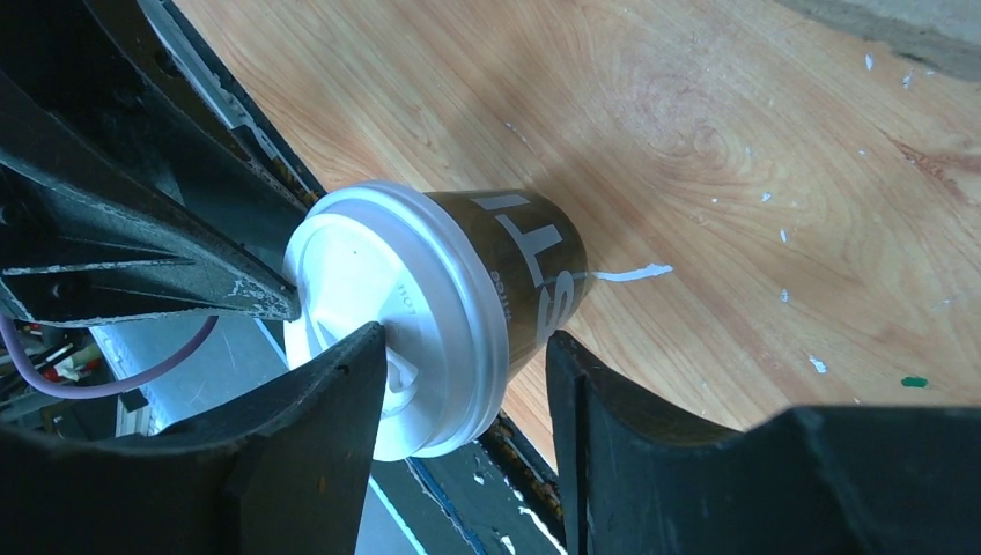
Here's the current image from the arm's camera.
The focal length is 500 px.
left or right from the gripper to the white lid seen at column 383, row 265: left
